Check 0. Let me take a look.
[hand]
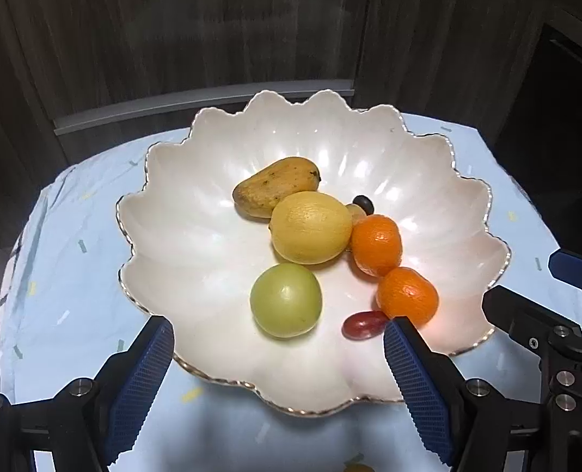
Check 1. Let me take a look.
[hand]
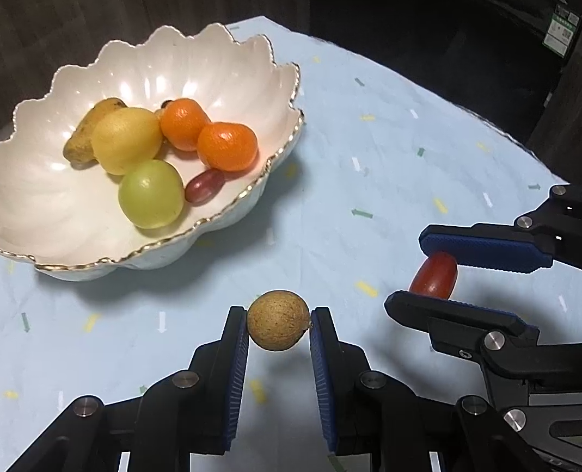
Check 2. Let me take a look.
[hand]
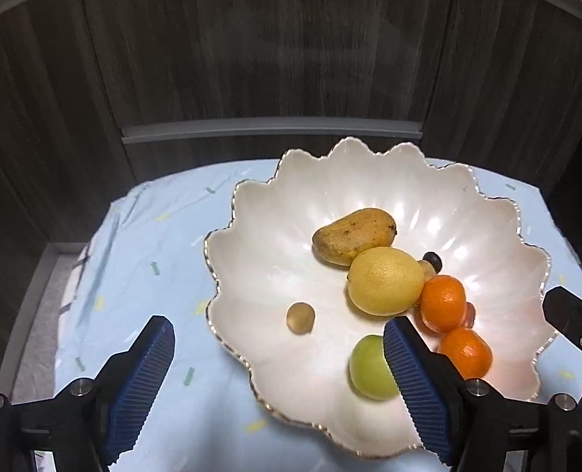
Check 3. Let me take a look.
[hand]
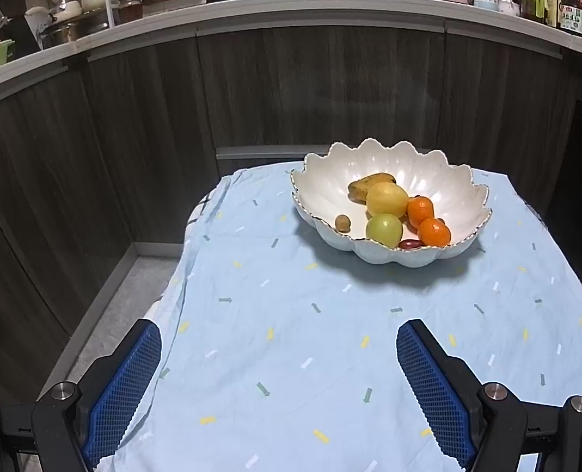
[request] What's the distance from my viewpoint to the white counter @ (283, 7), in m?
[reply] Roughly 0.601 m
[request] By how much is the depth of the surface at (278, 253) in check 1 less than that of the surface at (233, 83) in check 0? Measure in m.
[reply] 0.302 m
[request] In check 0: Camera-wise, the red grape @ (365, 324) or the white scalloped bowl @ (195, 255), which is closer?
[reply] The red grape
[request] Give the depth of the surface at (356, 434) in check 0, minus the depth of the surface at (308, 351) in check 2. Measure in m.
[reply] -0.053 m
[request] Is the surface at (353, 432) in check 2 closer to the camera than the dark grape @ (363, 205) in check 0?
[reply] Yes
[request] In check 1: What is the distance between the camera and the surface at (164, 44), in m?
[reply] Roughly 0.296 m
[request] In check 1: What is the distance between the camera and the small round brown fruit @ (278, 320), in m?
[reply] Roughly 0.109 m
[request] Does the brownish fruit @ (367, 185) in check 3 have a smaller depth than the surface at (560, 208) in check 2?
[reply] Yes
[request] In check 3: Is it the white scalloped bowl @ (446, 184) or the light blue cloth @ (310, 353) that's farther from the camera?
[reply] The white scalloped bowl
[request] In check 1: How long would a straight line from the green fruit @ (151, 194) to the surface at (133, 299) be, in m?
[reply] Roughly 0.073 m
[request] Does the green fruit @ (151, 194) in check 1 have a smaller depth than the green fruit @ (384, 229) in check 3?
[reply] Yes
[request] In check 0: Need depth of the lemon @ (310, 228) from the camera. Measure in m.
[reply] Roughly 0.229 m
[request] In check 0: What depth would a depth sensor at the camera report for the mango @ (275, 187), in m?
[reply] Roughly 0.266 m
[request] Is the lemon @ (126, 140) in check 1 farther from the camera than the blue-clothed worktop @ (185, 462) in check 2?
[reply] Yes
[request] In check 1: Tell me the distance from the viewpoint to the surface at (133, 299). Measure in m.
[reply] Roughly 0.208 m
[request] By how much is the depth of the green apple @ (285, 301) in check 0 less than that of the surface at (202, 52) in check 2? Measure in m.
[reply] 0.258 m
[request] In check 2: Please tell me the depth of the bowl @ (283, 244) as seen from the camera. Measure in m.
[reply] Roughly 0.298 m
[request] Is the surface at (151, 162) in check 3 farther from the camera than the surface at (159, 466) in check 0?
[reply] Yes
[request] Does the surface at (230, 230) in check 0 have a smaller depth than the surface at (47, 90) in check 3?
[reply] Yes
